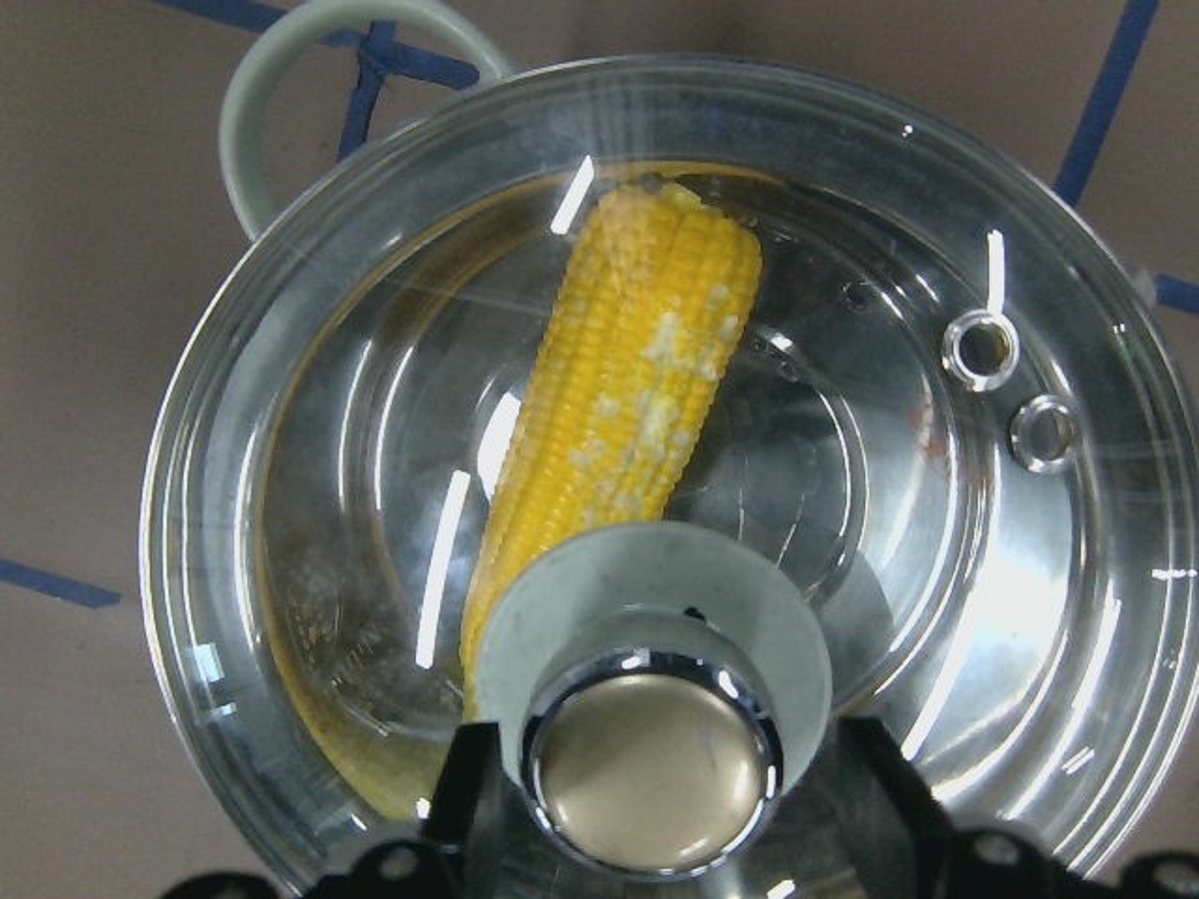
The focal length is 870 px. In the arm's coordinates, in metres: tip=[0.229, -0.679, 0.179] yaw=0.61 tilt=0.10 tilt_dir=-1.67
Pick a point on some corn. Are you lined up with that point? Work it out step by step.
Corn: pixel (651, 309)
Going straight down, the gripper lands at: (667, 763)
Error right in the picture ~ -0.003 m
Error up in the picture ~ 0.080 m
Picture right, in the arm's axes = (cos(yaw), sin(yaw)) = (cos(0.61), sin(0.61)) = (0.820, 0.573)
Picture up, in the arm's axes = (-sin(yaw), cos(yaw)) = (-0.573, 0.820)
Move = error right * picture right + error up * picture up = -0.003 * (0.820, 0.573) + 0.080 * (-0.573, 0.820) = (-0.048, 0.064) m
New position = tip + move = (0.229, -0.679) + (-0.048, 0.064) = (0.181, -0.615) m
Length of the move = sqrt((-0.048)**2 + 0.064**2) = 0.080 m
Lined up (within 0.02 m)? 0.080 >= 0.02, so no
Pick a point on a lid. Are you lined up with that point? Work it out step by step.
Lid: pixel (947, 435)
Going straight down, the gripper lands at: (667, 763)
Error right in the picture ~ 0.085 m
Error up in the picture ~ 0.040 m
Picture right, in the arm's axes = (cos(yaw), sin(yaw)) = (cos(0.61), sin(0.61)) = (0.820, 0.573)
Picture up, in the arm's axes = (-sin(yaw), cos(yaw)) = (-0.573, 0.820)
Move = error right * picture right + error up * picture up = 0.085 * (0.820, 0.573) + 0.040 * (-0.573, 0.820) = (0.047, 0.082) m
New position = tip + move = (0.229, -0.679) + (0.047, 0.082) = (0.276, -0.597) m
Length of the move = sqrt(0.047**2 + 0.082**2) = 0.095 m
Lined up (within 0.02 m)? 0.095 >= 0.02, so no
